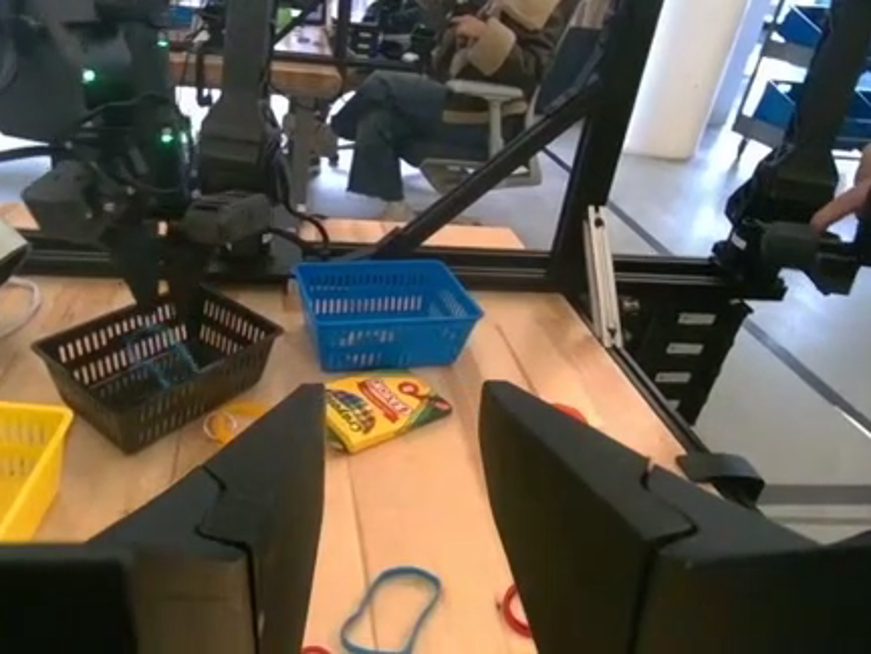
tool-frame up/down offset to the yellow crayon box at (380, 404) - down: 0.203 m
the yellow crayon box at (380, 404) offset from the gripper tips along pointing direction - 0.364 m
